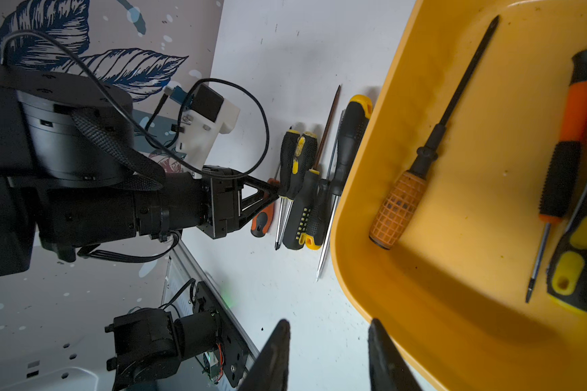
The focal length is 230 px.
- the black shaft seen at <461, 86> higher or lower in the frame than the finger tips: Higher
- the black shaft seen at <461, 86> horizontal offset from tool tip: Right 107 mm
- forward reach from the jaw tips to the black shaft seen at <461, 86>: 137 mm
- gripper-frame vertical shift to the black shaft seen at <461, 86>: Up 83 mm
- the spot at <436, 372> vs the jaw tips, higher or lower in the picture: Lower
